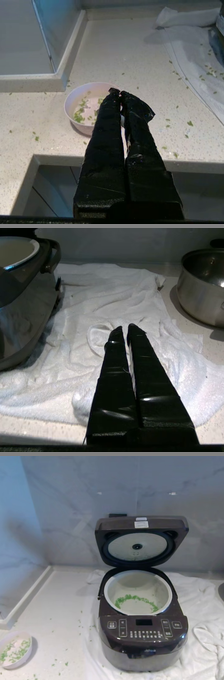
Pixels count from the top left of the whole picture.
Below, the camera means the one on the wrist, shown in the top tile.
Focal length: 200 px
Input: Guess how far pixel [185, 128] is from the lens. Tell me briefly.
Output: Looks like 399 mm.
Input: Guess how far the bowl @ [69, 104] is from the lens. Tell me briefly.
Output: Looks like 411 mm.
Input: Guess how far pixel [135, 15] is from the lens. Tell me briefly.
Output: Looks like 767 mm.
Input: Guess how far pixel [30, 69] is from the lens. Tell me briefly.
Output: Looks like 467 mm.
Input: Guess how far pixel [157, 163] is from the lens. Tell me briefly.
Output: Looks like 84 mm.
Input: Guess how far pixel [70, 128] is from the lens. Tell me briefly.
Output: Looks like 413 mm.
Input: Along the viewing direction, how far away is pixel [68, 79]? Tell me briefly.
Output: It's 527 mm away.
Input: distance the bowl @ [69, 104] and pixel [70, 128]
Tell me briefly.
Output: roughly 49 mm
